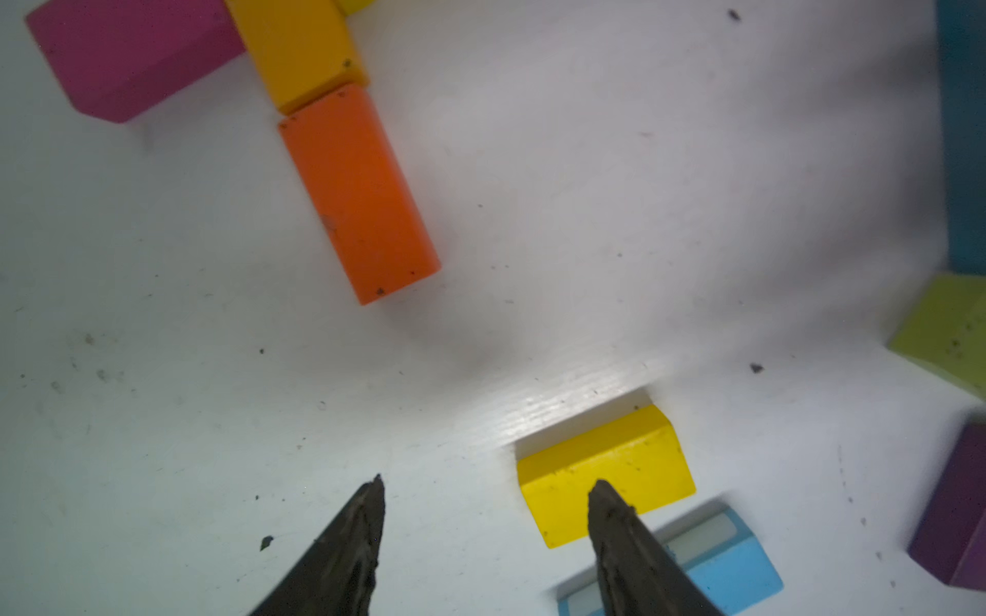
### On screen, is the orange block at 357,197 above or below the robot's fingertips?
above

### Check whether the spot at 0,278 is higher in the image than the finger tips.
yes

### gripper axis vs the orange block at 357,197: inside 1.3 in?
no

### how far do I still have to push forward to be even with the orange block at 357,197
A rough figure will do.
about 2 in

